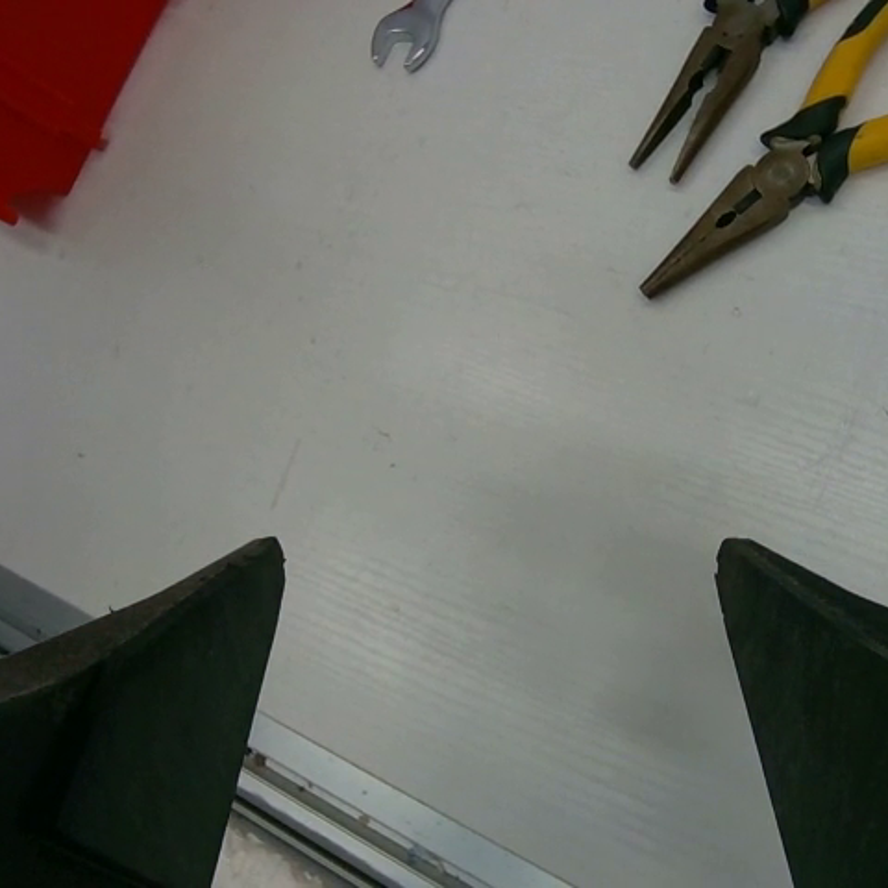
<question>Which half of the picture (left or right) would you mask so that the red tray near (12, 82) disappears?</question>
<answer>Left</answer>
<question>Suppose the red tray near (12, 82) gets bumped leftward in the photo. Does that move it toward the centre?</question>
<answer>No</answer>
